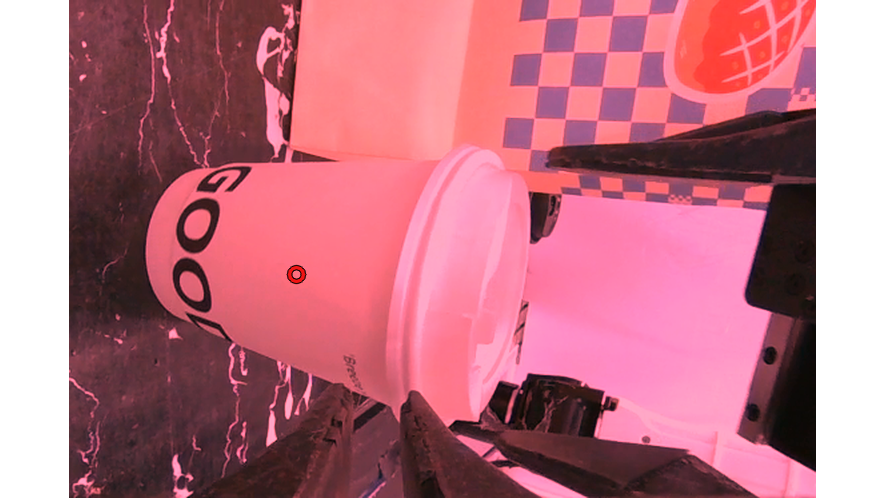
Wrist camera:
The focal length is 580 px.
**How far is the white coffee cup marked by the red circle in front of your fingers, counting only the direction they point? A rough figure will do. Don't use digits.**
thirty-one millimetres

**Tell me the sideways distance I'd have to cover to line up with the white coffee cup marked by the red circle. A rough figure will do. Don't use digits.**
left by twenty-one millimetres

